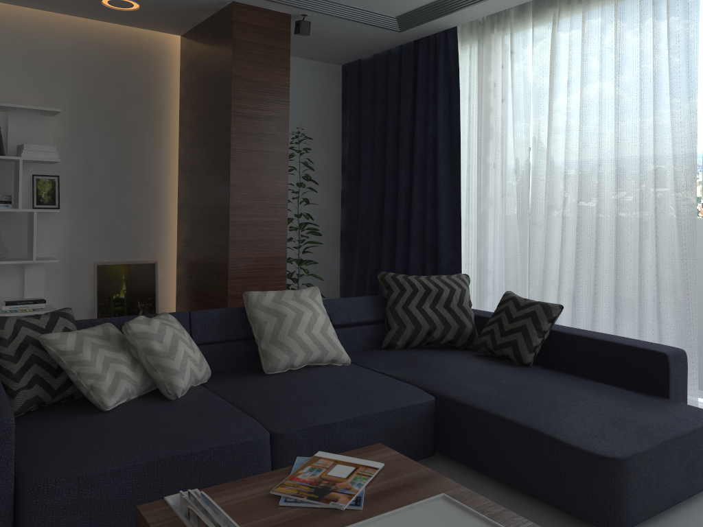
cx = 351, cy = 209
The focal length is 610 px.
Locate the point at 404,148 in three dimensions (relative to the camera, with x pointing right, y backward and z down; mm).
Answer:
(448, -5107, -513)

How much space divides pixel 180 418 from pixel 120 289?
2790mm

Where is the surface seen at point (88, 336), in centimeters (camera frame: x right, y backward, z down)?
(-109, -251, 53)

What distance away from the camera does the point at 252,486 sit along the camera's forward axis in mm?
1693

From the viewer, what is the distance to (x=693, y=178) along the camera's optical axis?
3281 millimetres

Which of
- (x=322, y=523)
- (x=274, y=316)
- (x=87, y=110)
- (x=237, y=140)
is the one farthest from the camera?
(x=87, y=110)

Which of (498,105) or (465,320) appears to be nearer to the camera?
(465,320)

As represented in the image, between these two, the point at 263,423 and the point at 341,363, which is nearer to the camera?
the point at 263,423

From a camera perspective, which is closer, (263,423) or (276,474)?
(276,474)

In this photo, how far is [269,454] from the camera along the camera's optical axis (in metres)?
2.23

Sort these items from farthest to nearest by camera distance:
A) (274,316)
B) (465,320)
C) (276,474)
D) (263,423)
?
1. (465,320)
2. (274,316)
3. (263,423)
4. (276,474)

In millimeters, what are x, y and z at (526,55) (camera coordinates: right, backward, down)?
(1214, -4213, -1067)

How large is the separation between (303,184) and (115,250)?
62.5 inches

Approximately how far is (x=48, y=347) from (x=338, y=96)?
159 inches

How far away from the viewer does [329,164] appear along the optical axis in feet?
19.2

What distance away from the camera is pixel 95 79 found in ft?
15.6

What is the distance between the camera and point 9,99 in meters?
4.40

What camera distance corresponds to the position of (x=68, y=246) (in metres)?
4.64

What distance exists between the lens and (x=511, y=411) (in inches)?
97.7

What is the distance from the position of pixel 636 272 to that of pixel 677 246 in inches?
11.9

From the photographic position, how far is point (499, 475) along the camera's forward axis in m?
2.45

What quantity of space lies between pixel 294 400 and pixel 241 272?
5.79 ft

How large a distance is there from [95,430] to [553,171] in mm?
3081
